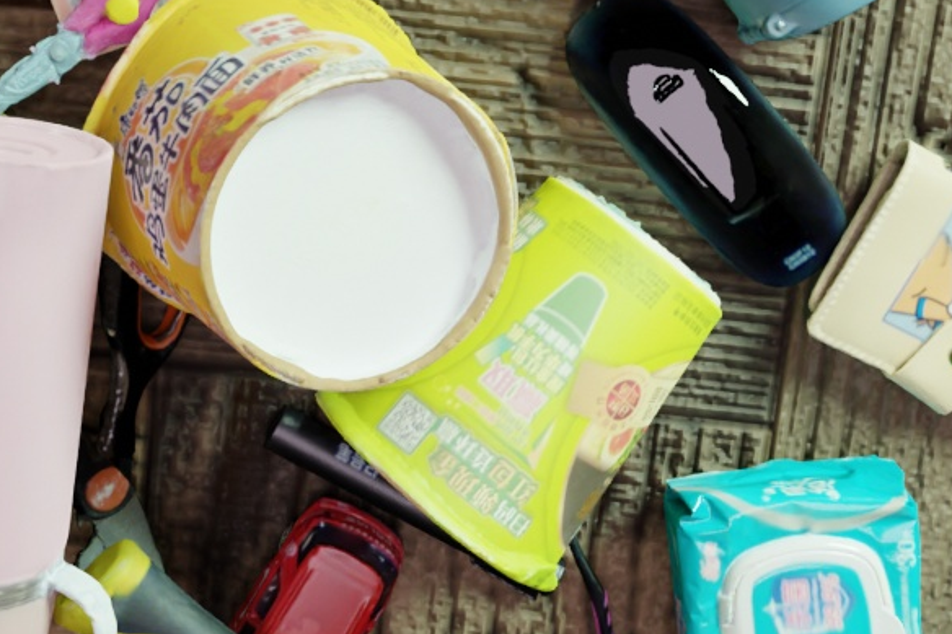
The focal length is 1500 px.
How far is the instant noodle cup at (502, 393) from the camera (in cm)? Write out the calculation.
Edges: (661, 244), (423, 511)
Actual size across the view ≈ 13.2 cm
Size in pixels = √((661 − 423)² + (511 − 244)²) = 358 px
Distance = focal length × actual size / size in pixels = 1500 × 13.2 / 358 = 55.3 cm
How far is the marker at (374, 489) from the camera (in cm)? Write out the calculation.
Edges: (264, 440), (539, 592)
Actual size across the view ≈ 12.7 cm
Size in pixels = √((539 − 264)² + (592 − 440)²) = 314 px
Distance = focal length × actual size / size in pixels = 1500 × 12.7 / 314 = 60.7 cm
